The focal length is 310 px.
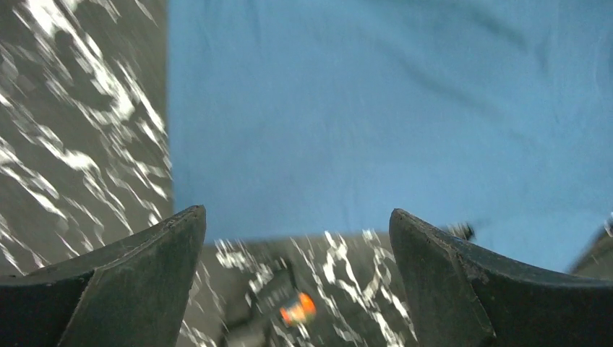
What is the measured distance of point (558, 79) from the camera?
413 mm

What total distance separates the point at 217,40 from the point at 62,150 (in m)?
0.213

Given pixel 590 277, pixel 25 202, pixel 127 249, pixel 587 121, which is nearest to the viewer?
pixel 127 249

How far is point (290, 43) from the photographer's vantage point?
355 mm

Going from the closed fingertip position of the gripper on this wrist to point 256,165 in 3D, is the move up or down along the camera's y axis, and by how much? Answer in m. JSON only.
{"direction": "up", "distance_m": 0.030}

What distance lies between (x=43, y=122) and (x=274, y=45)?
270 mm

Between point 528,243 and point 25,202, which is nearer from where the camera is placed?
point 25,202

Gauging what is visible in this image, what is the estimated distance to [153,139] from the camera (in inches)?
14.13

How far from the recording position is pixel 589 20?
40.4 cm

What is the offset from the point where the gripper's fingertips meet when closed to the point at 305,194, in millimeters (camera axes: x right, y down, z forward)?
(8, 5, 241)

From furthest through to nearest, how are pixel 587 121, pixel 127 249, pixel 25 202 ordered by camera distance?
1. pixel 587 121
2. pixel 25 202
3. pixel 127 249

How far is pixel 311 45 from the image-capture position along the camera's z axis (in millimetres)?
358

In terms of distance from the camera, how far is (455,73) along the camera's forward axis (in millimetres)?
389

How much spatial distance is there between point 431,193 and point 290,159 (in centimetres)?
19.0

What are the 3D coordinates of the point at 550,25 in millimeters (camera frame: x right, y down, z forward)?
(323, -195, 399)

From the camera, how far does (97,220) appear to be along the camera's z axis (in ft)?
1.206

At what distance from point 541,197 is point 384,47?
31.2 centimetres

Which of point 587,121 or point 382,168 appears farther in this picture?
point 587,121

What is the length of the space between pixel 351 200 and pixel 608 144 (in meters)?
0.384

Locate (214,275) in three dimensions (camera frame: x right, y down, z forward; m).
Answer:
(-0.111, 0.127, 0.399)

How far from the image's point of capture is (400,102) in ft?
1.260

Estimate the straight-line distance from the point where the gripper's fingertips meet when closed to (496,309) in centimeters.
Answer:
9.4

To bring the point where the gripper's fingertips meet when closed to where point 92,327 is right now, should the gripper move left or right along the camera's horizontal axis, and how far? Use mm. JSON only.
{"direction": "left", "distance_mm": 45}

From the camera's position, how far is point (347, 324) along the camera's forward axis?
43.7 cm

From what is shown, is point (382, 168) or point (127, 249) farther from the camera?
point (382, 168)

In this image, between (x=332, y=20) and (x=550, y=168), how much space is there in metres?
0.363

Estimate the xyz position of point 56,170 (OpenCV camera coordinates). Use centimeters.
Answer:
(-27.8, -0.6, 35.2)
